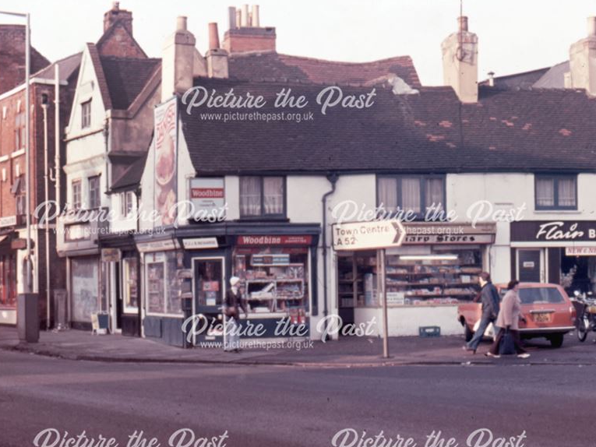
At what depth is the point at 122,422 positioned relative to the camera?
1274 cm

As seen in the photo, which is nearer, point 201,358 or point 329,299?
point 201,358

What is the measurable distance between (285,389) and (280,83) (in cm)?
1780

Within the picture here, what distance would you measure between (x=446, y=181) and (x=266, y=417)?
61.0 feet

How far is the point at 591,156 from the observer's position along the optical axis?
3170 centimetres

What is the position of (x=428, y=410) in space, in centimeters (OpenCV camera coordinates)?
(169, 241, 1374)

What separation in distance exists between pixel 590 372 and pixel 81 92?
81.8ft

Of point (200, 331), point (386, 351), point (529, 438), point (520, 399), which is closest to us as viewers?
point (529, 438)

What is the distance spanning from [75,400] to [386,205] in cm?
1681

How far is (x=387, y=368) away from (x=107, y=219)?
17.1 m

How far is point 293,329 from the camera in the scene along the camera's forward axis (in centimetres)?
2922

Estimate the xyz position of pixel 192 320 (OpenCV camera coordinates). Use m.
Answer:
(-2.89, 2.64, 28.88)

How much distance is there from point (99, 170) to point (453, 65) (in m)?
12.7

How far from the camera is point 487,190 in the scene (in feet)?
101

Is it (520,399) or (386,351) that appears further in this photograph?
(386,351)

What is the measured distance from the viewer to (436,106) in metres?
33.0

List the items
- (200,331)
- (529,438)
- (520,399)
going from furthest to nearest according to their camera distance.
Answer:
1. (200,331)
2. (520,399)
3. (529,438)

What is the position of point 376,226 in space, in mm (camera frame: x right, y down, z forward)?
(1775, 61, 23986)

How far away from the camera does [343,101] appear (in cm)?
3279

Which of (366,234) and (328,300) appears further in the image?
(328,300)

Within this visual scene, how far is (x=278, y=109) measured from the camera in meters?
32.1

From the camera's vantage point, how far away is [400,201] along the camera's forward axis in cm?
3060

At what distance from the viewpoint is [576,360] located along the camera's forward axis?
2167cm
